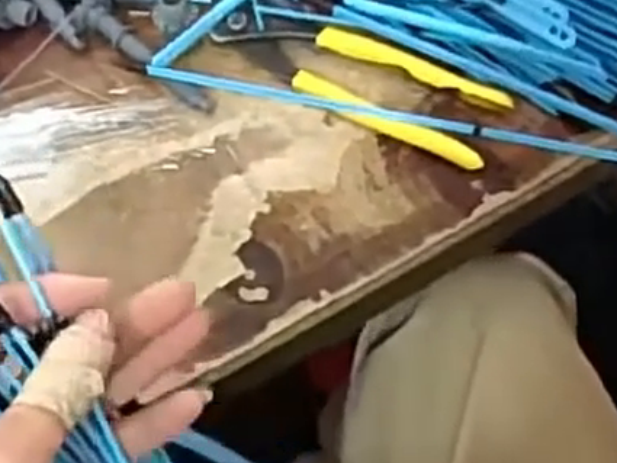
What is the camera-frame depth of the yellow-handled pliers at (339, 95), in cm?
54.1
